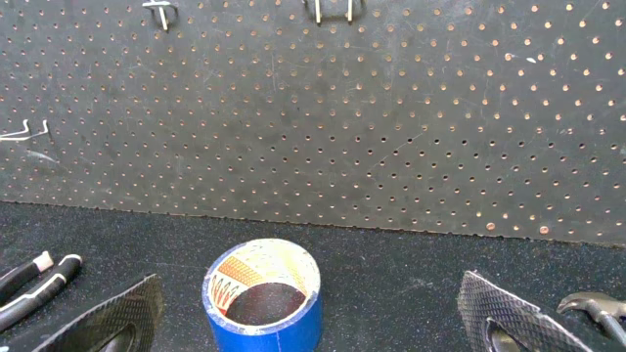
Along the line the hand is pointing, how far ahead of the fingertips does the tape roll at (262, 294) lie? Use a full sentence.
The approach depth from the fingertips to the tape roll at (262, 294) is about 5.1 inches.
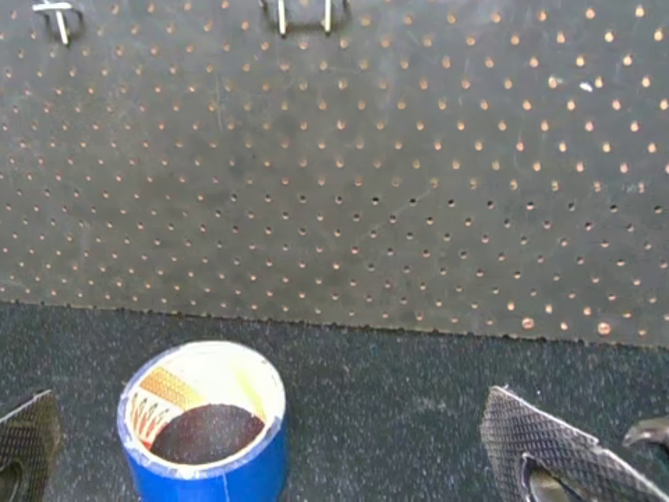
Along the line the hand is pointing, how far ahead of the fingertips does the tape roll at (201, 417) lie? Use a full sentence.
The approach depth from the fingertips to the tape roll at (201, 417) is about 5.2 inches.
